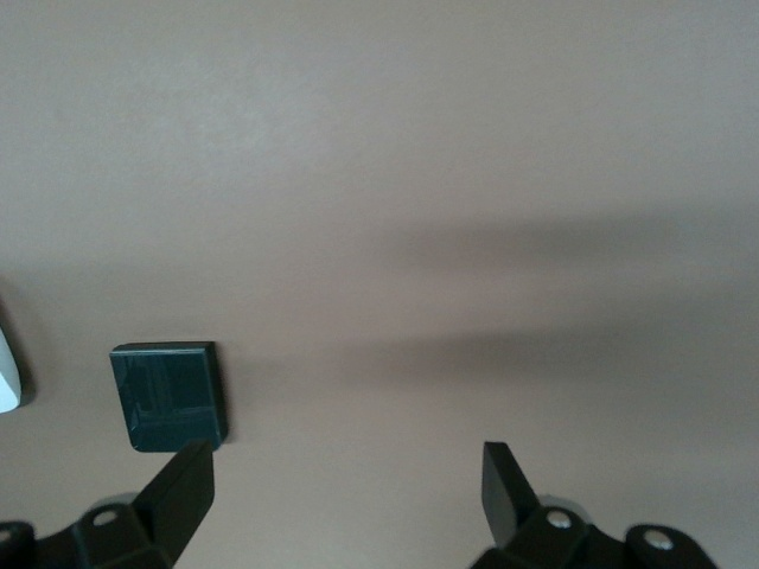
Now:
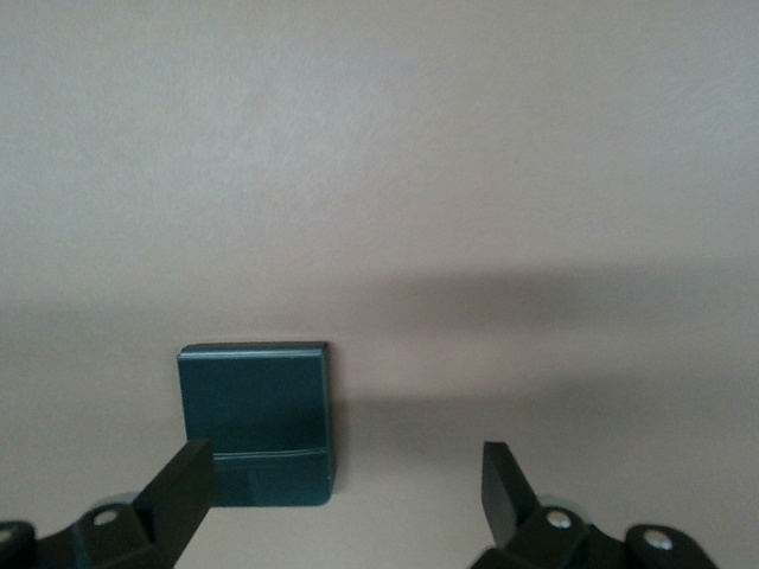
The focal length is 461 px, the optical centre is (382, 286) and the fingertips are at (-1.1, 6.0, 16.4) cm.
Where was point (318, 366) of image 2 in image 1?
[202, 360]
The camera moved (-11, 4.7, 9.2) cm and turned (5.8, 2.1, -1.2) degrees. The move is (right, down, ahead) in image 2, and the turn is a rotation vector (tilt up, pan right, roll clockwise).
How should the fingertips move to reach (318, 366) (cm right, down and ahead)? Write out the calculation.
Same point in image 1: (202, 360)
Lens distortion: small
Corrected for the turn = (202, 360) rotated by (-5.8, -2.1, 1.2) degrees = (176, 406)
Shift in x = 176 − 318 = -142 px
Pixels from centre = 176 − 382 = -206 px
Depth = (focal length × move right − pixels from centre × move ahead) ÷ shift = (461 × (-11) − (-206) × 9.2) ÷ (-142) = (-5071 − (-1895.2)) ÷ (-142) = -3175.8 ÷ (-142) = 22.4 cm
Right of the camera = (x − centre x) × depth ÷ focal length = (318 − 382) × 22.4 ÷ 461 = -3.1 cm
Down from the camera = (y − centre y) × depth ÷ focal length = (366 − 286) × 22.4 ÷ 461 = 3.9 cm
From the fingertips = (right, down, depth) − fingertips = (-3.1, 3.9, 22.4) − (-1.1, 6.0, 16.4) = (-2.0, -2.1, 6.0) cm
Between the fingers? no
